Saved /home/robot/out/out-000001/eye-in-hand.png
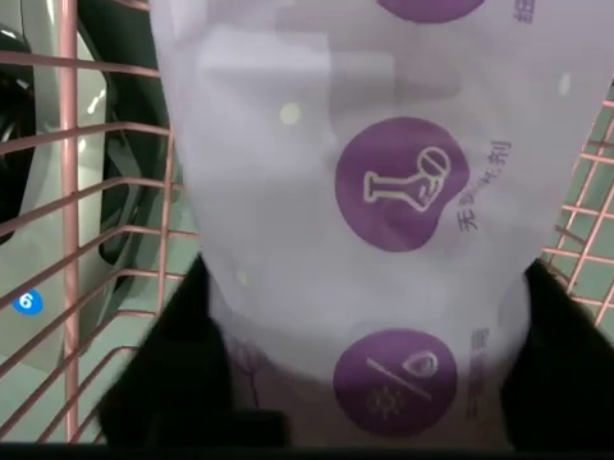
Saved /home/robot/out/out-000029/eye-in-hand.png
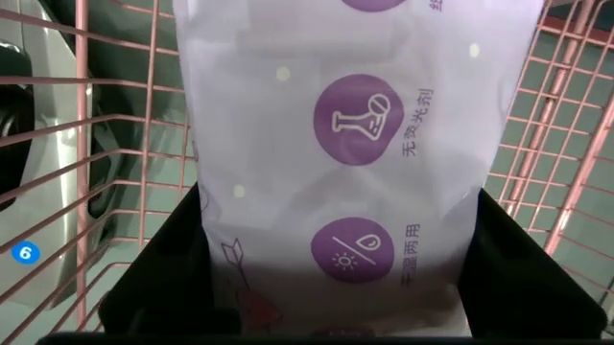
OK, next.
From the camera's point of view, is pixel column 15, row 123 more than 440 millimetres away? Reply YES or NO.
YES.
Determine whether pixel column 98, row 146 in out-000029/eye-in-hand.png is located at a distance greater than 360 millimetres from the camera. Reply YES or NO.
YES.
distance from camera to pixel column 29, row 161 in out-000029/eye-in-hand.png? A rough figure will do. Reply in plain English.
Along the camera's viewing axis, pixel column 29, row 161 in out-000029/eye-in-hand.png is 540 millimetres out.
